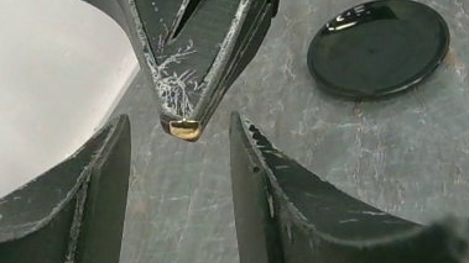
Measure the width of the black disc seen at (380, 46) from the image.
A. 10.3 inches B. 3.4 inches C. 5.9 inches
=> C.
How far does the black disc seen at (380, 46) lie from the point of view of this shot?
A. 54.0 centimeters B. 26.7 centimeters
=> A.
